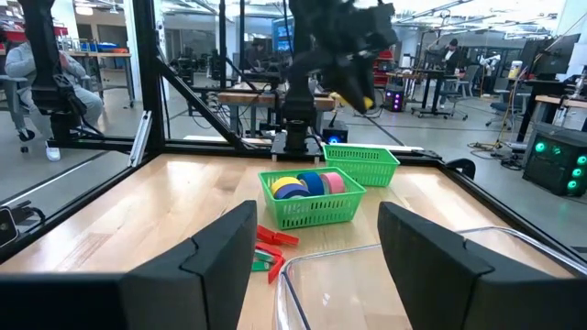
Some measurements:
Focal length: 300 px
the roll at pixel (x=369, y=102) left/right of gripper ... right
